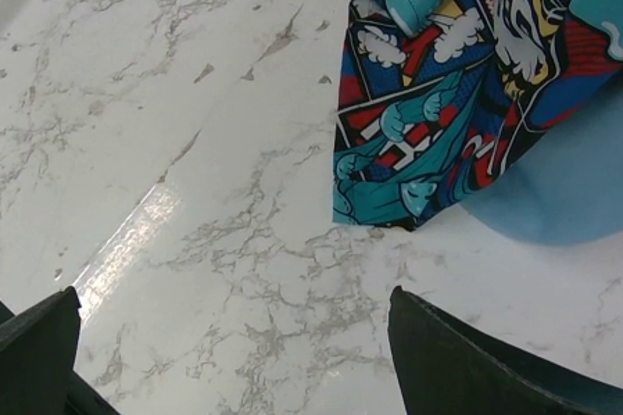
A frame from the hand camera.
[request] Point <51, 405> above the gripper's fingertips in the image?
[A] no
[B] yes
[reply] A
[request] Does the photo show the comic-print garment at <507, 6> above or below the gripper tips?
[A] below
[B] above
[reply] B
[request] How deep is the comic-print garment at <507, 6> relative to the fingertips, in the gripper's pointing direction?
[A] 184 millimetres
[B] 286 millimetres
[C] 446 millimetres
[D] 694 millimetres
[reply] A
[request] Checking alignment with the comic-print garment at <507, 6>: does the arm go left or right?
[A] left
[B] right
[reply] B
